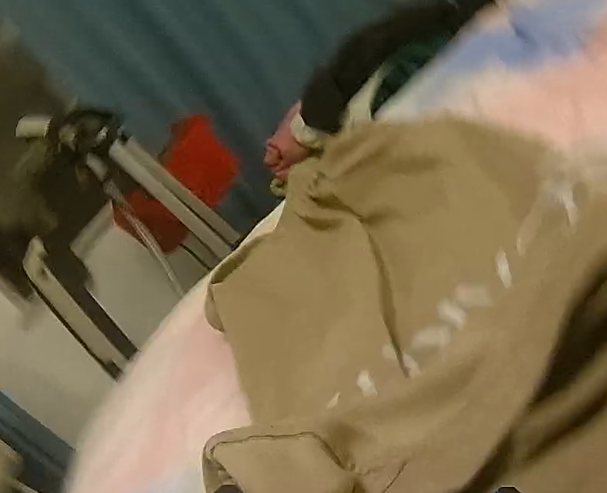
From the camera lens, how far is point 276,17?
1654 millimetres

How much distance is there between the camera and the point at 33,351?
2006 mm

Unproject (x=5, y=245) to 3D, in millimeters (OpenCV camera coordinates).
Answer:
(-1117, -52, 1959)

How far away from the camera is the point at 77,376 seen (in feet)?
6.680

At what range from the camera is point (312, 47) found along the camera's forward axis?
66.54 inches

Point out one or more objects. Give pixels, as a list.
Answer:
- tan garment [438,300]

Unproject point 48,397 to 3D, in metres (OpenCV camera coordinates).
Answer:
(-1.009, 0.540, 2.035)

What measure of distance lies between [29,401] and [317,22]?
5.609 ft

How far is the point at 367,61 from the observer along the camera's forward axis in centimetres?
135.1

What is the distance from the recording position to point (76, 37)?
5.157 ft

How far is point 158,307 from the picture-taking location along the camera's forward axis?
1923 millimetres

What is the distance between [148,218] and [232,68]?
0.567m

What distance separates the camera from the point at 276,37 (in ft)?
5.469
